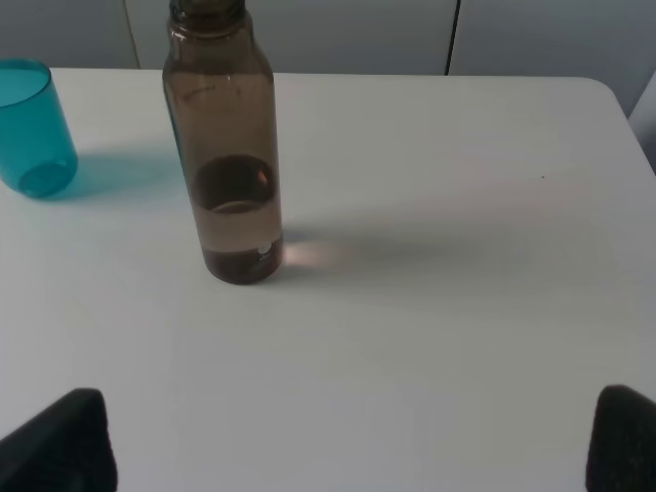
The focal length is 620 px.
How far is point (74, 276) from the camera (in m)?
0.456
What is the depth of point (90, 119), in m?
0.576
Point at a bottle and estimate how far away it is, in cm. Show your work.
Pixel: (224, 155)
Endpoints: (176, 144), (276, 138)
Size in pixels = sqrt((276 - 176)^2 + (144 - 138)^2) = 100 px
Real size: about 5.8 cm
Distance = focal length * real size / size in pixels = 620 * 5.8 / 100 = 36.0 cm
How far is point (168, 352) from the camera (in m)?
0.418
